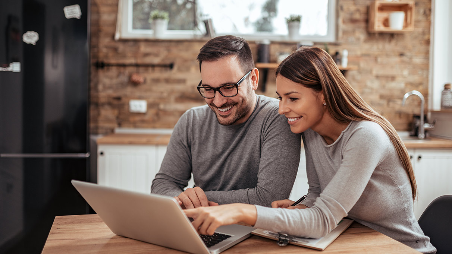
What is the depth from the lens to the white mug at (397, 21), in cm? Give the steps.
Opposite edges: (397, 11), (397, 30)
Real span across the view ~ 16.1 cm
Apparent span = 30 - 11 = 19 px
Focal length ~ 360 px
Depth = focal length * real span / apparent span = 360 * 16.1 / 19 = 305.1 cm
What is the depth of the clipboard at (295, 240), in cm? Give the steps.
Opposite edges: (251, 233), (353, 221)
Real span across the view ~ 26.6 cm
Apparent span = sqrt((353 - 251)**2 + (233 - 221)**2) = 103 px
Depth = focal length * real span / apparent span = 360 * 26.6 / 103 = 93.0 cm
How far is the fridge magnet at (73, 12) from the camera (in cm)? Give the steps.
Opposite edges: (63, 11), (81, 11)
Real span across the view ~ 12.3 cm
Apparent span = 81 - 63 = 18 px
Depth = focal length * real span / apparent span = 360 * 12.3 / 18 = 246.0 cm
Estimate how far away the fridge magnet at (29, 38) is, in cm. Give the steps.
Opposite edges: (22, 37), (39, 38)
Real span across the view ~ 11.5 cm
Apparent span = sqrt((39 - 22)**2 + (38 - 37)**2) = 17 px
Depth = focal length * real span / apparent span = 360 * 11.5 / 17 = 243.5 cm
